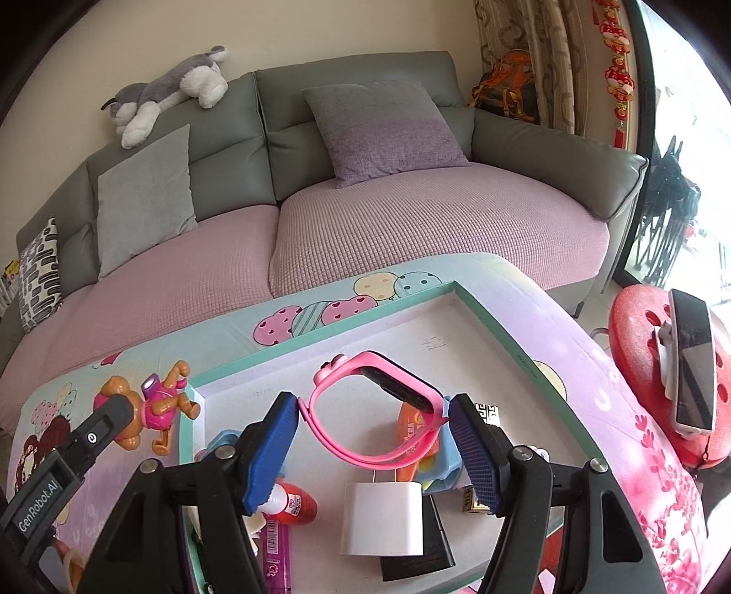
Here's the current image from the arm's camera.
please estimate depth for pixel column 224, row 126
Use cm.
I'd estimate 67.5 cm.
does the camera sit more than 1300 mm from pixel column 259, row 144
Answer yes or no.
No.
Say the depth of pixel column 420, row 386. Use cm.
Pixel column 420, row 386 sits about 12.1 cm away.
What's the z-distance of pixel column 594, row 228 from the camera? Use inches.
19.4 in or so.
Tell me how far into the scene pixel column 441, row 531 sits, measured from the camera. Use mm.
That's 124 mm.
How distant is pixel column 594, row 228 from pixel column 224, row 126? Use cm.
Roughly 113.1 cm.
